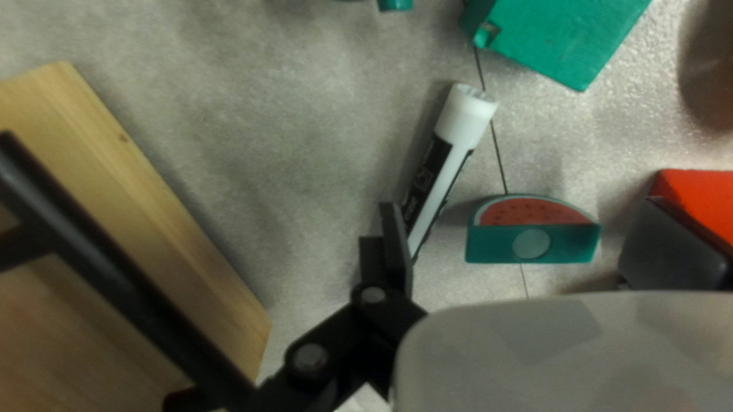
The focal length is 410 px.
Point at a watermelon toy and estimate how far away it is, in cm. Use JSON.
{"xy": [533, 244], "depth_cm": 16.9}
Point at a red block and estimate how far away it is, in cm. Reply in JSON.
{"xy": [702, 202], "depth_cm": 16.2}
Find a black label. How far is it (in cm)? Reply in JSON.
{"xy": [442, 160], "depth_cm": 16.1}
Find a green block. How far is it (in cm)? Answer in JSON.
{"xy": [565, 35], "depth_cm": 12.0}
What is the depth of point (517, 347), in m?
0.076
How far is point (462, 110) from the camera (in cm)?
14.9
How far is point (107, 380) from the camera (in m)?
0.128
